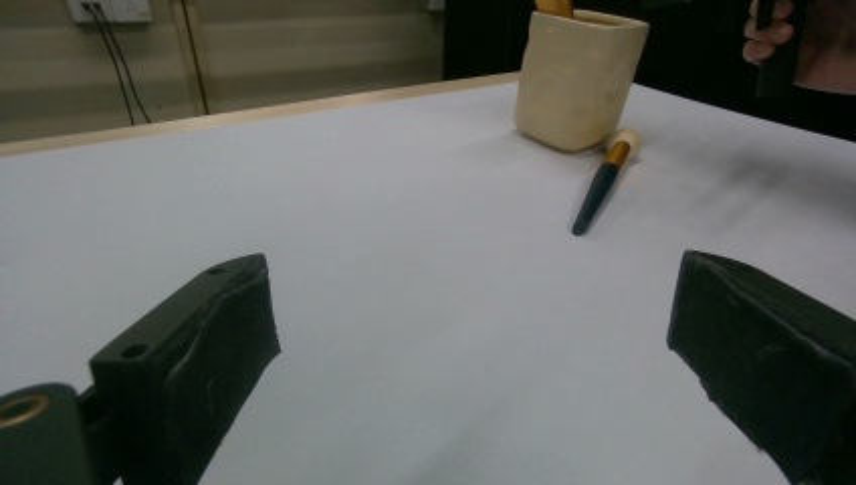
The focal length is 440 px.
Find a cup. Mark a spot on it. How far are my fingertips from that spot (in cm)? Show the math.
Where the fingertips would meet: at (465, 272), depth ≈ 11.4 cm
Cup: at (578, 77), depth ≈ 36.3 cm
Ahead = object depth - fingertip depth = 36.3 - 11.4 = 24.9 cm
Right of the fingertips ≈ 11.5 cm
Down from the fingertips ≈ -14.5 cm
Straight-line distance = √(ahead² + right² + down²) = √(24.9² + 11.5² + (-14.5)²) = 31.0 cm
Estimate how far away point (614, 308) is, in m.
0.236
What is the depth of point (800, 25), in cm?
32.7
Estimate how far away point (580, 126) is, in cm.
38.5
